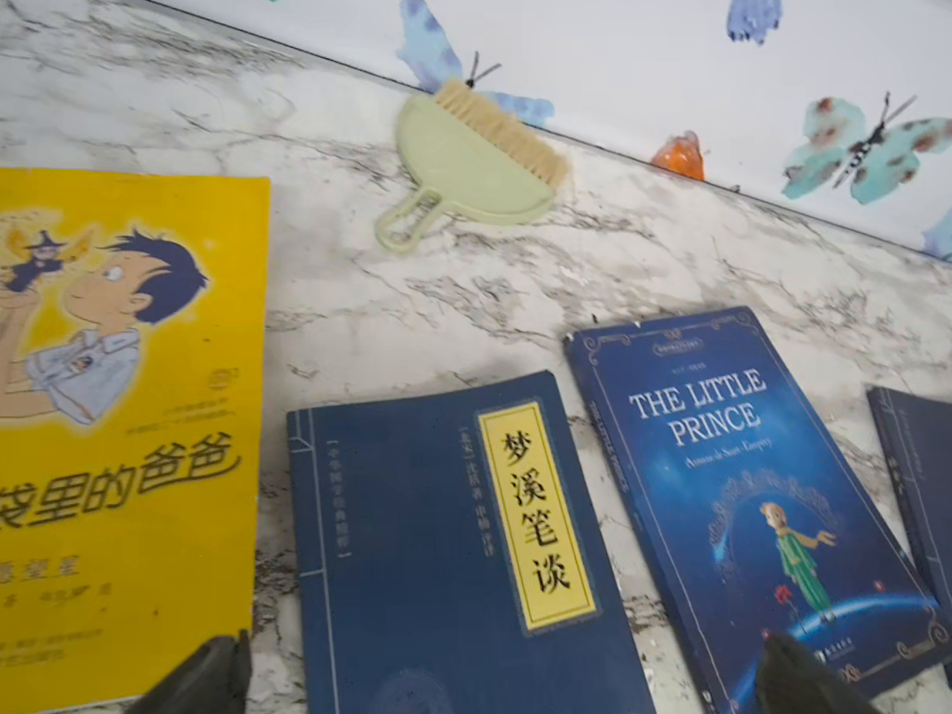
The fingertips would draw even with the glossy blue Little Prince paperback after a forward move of 0.158 metres.
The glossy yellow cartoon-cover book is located 0.189 metres from the end effector's fingertips.
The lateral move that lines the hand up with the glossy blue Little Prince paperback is 0.146 metres right.
